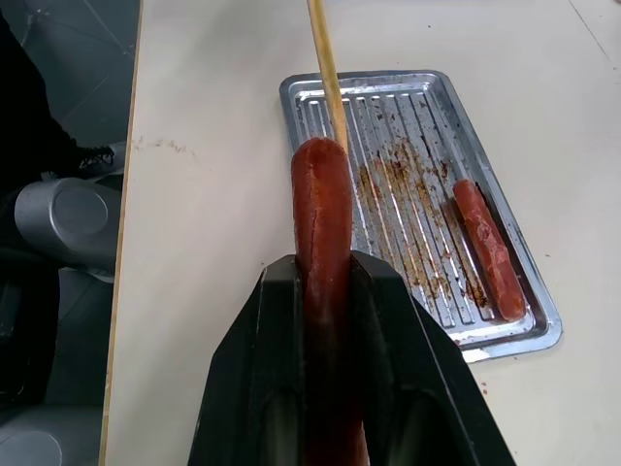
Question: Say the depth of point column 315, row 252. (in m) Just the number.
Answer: 0.085

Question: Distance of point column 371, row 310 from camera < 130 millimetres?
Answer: Yes

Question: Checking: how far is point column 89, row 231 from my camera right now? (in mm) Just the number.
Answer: 400

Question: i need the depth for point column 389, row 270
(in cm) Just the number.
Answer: 8.3

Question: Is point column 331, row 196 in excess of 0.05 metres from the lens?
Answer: Yes

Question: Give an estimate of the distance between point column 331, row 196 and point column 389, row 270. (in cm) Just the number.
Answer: 2.2

